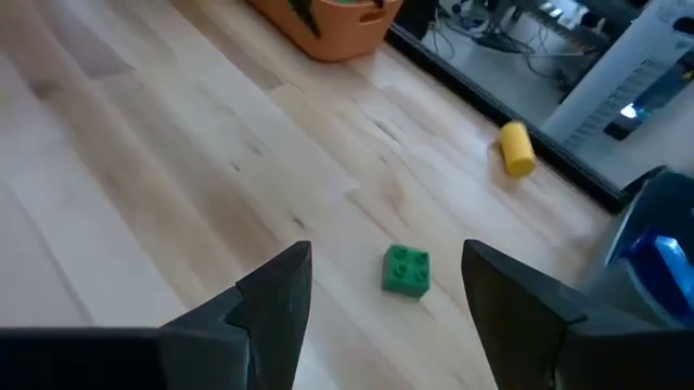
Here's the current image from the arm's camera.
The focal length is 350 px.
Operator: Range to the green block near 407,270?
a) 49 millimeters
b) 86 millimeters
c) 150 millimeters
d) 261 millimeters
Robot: d
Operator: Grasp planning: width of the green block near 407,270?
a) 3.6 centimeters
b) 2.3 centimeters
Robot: a
